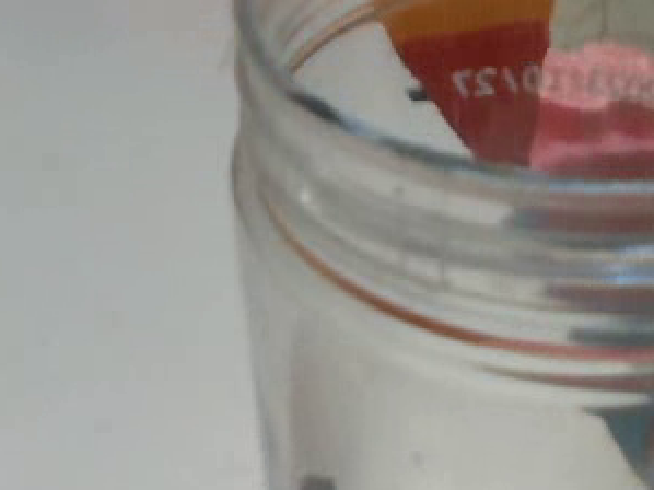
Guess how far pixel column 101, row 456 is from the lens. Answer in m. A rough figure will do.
0.42 m.

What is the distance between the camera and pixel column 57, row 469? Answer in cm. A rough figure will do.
42 cm.

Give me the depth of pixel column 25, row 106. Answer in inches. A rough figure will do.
24 in.

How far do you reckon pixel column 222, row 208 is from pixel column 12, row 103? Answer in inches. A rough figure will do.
5 in.

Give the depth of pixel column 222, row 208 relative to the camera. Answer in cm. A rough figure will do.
53 cm.

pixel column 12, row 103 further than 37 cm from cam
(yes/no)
Yes.

